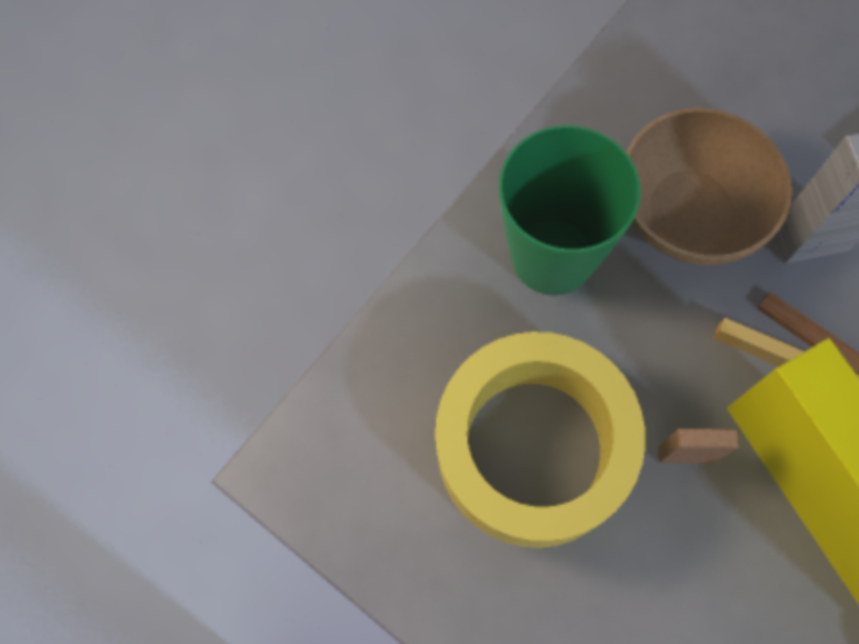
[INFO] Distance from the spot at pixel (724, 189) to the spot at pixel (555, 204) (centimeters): 11.0
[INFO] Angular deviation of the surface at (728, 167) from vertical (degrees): 47
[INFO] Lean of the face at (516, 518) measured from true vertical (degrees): 90
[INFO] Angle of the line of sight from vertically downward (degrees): 19
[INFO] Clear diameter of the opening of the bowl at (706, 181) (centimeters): 9.4
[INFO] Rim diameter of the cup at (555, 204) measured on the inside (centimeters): 7.0
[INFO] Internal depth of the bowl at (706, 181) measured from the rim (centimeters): 3.5
